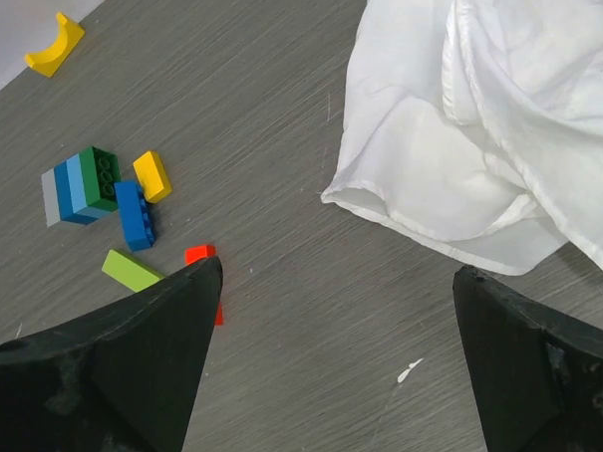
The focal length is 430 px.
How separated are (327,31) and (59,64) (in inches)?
14.52

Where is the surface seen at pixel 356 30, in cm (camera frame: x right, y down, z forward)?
(5.2, -18.3, 39.7)

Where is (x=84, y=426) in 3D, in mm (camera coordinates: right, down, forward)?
(-37, 34, 77)

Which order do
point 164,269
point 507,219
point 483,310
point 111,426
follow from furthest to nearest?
point 164,269 → point 507,219 → point 483,310 → point 111,426

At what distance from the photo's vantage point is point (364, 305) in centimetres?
35.1

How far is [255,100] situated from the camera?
43.2cm

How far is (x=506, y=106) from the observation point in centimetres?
25.7

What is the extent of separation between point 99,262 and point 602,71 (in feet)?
1.588

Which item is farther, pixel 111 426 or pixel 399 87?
pixel 399 87

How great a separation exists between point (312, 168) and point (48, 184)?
0.301 metres

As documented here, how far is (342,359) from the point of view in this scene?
1.151 feet

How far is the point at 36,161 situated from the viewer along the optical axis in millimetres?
559

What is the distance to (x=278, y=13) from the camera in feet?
1.443

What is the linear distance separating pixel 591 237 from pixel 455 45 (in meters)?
0.153

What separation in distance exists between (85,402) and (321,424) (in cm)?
30.7

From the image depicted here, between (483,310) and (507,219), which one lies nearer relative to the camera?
(483,310)

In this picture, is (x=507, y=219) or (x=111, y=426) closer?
(x=111, y=426)

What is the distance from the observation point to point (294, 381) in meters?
0.366

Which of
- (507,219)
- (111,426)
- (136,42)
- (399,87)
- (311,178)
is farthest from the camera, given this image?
(136,42)

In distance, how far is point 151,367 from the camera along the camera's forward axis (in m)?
0.102

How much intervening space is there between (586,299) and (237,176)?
0.313m

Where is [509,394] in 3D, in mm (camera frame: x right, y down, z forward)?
(49, 39, 96)

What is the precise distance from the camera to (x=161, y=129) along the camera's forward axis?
0.479 metres
